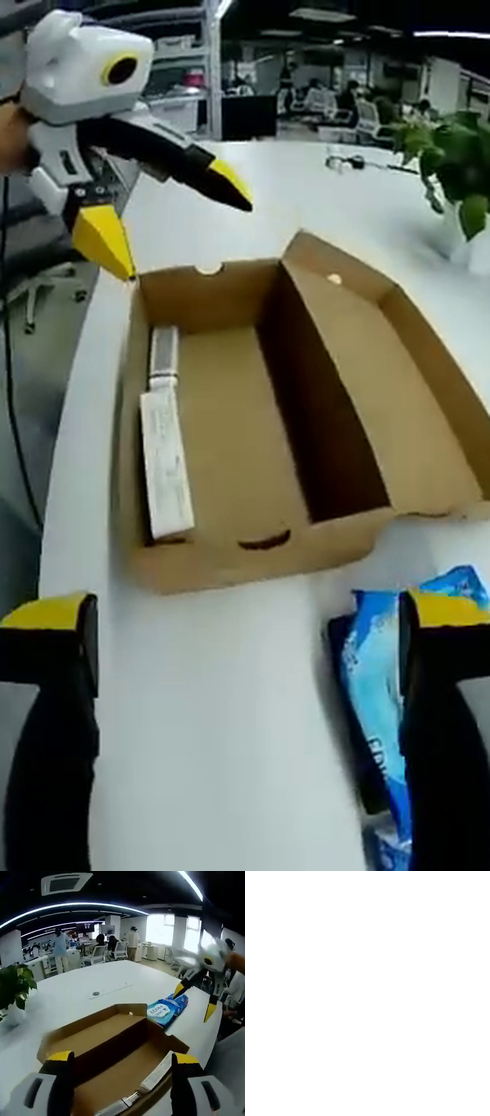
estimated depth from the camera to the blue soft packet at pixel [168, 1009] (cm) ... 40.3
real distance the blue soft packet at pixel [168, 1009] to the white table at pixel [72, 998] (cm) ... 47.3
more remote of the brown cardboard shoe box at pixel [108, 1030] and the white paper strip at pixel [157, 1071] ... brown cardboard shoe box
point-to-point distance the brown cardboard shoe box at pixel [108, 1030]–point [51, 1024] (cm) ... 27.1
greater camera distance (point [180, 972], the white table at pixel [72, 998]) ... point [180, 972]
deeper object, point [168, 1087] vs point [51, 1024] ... point [51, 1024]
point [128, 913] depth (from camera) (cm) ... 449.7
